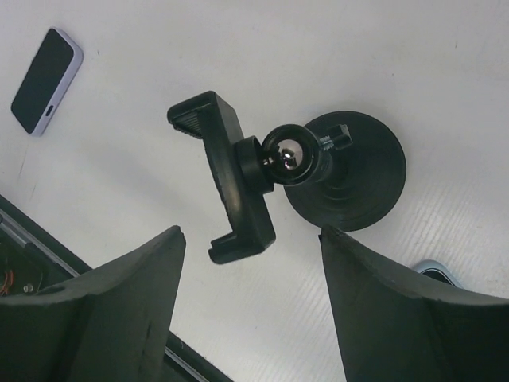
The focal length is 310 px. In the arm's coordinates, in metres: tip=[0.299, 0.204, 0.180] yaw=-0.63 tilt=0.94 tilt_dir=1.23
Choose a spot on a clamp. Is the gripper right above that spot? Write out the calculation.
Clamp: pixel (231, 179)
Where the gripper would land: (252, 231)
Error right in the image ~ -0.001 m
Error up in the image ~ 0.024 m
Image right, in the arm's axes = (cos(yaw), sin(yaw)) = (cos(-0.63), sin(-0.63)) = (0.808, -0.589)
Image up, in the arm's axes = (-sin(yaw), cos(yaw)) = (0.589, 0.808)
Move = error right * image right + error up * image up = -0.001 * (0.808, -0.589) + 0.024 * (0.589, 0.808) = (0.013, 0.020) m
New position = tip + move = (0.299, 0.204) + (0.013, 0.020) = (0.312, 0.224) m
Distance to move = sqrt(0.013**2 + 0.020**2) = 0.024 m
Lined up (within 0.02 m)? 0.024 >= 0.02, so no
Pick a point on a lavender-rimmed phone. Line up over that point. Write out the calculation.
Lavender-rimmed phone: pixel (46, 80)
Where the gripper would land: (252, 231)
Error right in the image ~ -0.381 m
Error up in the image ~ 0.184 m
Image right, in the arm's axes = (cos(yaw), sin(yaw)) = (cos(-0.63), sin(-0.63)) = (0.808, -0.589)
Image up, in the arm's axes = (-sin(yaw), cos(yaw)) = (0.589, 0.808)
Move = error right * image right + error up * image up = -0.381 * (0.808, -0.589) + 0.184 * (0.589, 0.808) = (-0.199, 0.373) m
New position = tip + move = (0.299, 0.204) + (-0.199, 0.373) = (0.100, 0.577) m
Distance to move = sqrt((-0.199)**2 + 0.373**2) = 0.423 m
Lined up already (within 0.02 m)? 0.423 >= 0.02, so no
